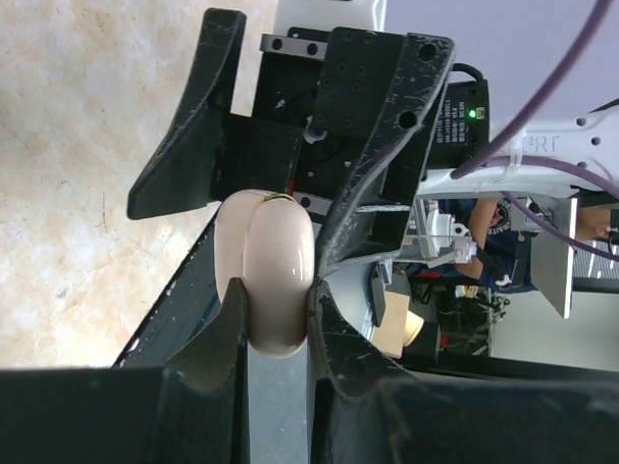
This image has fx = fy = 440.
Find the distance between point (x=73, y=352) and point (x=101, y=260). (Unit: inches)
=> about 2.8 in
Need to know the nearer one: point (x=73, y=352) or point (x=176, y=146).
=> point (x=176, y=146)
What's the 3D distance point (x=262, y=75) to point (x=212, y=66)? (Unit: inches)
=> about 1.5 in
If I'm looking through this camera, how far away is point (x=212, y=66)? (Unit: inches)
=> about 8.6 in
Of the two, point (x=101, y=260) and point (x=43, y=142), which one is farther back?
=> point (x=101, y=260)
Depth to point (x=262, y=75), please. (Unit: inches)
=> about 9.8 in
